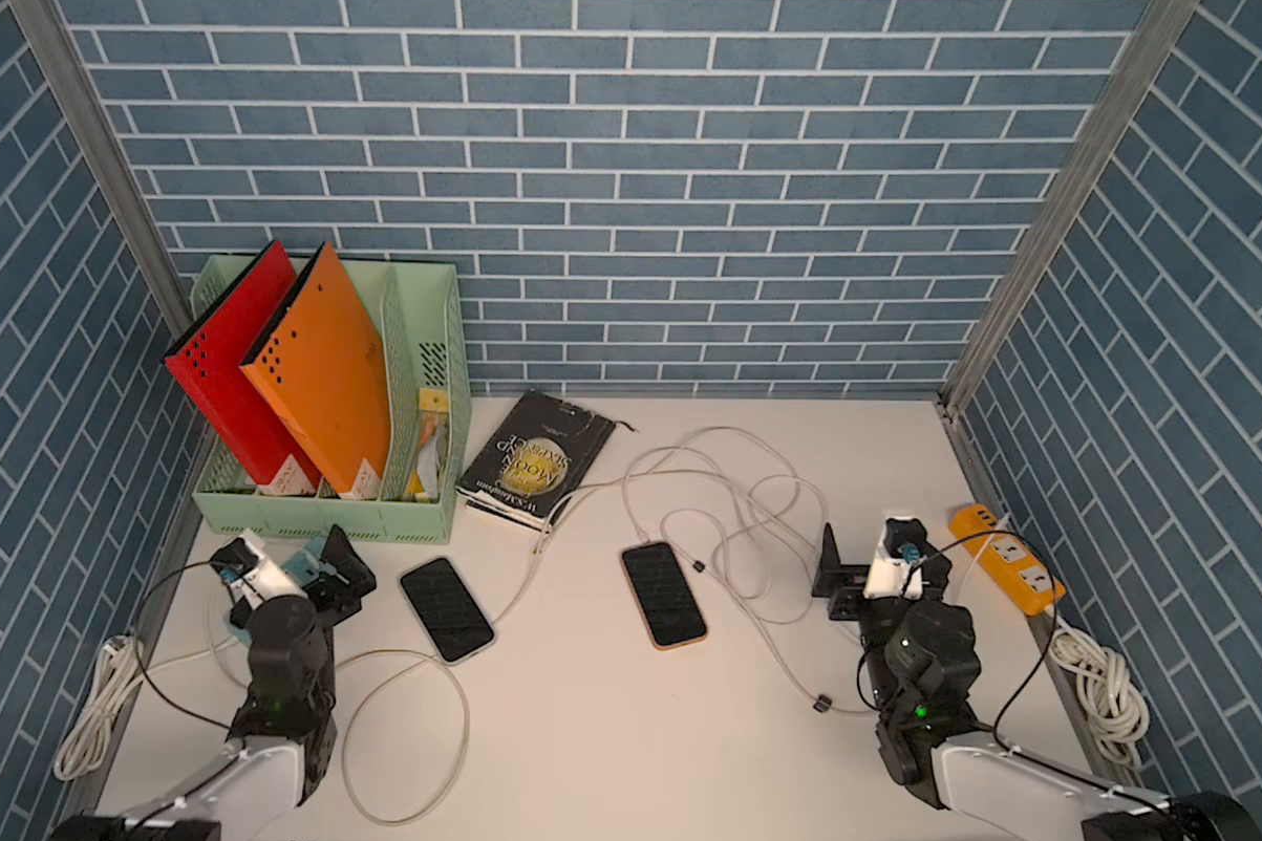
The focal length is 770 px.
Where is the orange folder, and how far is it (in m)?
(329, 364), 1.005 m
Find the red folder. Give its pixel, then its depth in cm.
(204, 363), 87.6 cm
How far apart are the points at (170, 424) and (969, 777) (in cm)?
108.0
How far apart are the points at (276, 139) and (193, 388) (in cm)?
32.6
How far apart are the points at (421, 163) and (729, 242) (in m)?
0.422
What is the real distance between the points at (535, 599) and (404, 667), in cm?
18.6
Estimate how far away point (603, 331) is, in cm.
118.0
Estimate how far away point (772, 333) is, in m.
1.177
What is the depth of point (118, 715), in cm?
92.5
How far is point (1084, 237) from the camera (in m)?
0.982
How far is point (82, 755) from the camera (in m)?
0.876
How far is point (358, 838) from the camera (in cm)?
82.5
